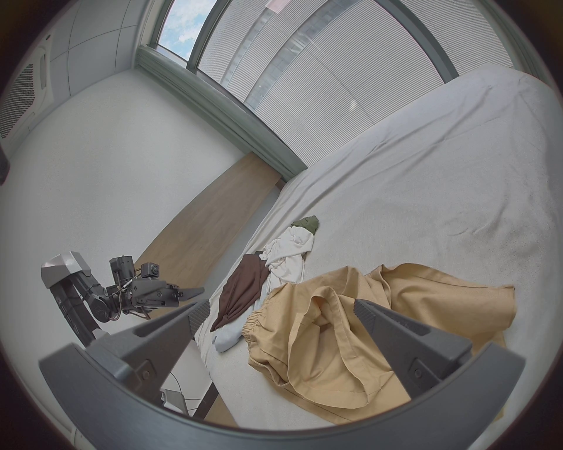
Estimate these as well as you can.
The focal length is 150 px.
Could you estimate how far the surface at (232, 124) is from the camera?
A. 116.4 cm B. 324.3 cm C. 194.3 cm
A

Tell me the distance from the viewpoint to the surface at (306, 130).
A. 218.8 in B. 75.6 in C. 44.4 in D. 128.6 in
C

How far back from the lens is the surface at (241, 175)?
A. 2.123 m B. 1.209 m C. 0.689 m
B

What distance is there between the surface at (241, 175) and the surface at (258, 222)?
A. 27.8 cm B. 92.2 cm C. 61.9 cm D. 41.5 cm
D

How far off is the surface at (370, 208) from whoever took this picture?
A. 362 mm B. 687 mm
A

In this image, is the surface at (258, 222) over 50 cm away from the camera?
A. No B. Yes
B

